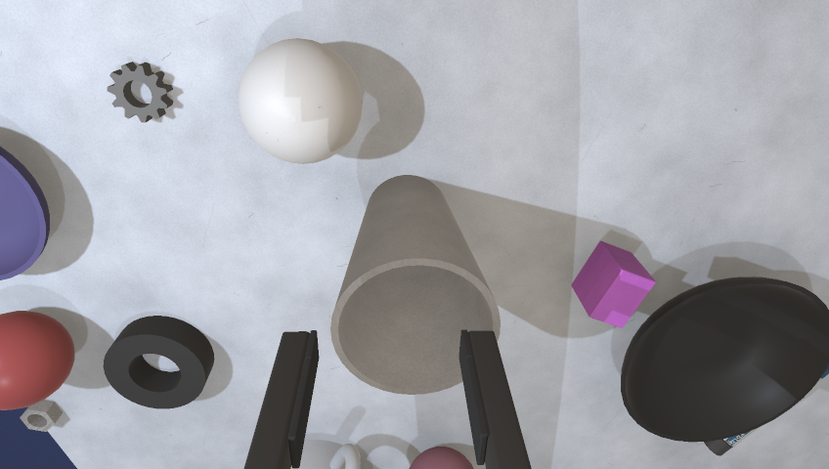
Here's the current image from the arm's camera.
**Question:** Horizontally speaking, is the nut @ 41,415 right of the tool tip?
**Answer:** No.

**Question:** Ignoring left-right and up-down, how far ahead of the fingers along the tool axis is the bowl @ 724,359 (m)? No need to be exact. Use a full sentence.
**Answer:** The approach-axis offset between the TCP and the bowl @ 724,359 is 0.15 m.

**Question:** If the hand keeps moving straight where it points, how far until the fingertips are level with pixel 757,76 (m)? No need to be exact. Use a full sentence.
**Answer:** The forward offset of pixel 757,76 from the gripper's fingertips along the gripper's axis is 0.15 m.

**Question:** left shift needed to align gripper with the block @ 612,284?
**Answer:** No.

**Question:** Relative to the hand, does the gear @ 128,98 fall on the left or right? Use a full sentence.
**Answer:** Relative to the end effector, the gear @ 128,98 falls on the left.

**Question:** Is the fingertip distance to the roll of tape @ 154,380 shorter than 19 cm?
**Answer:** No.

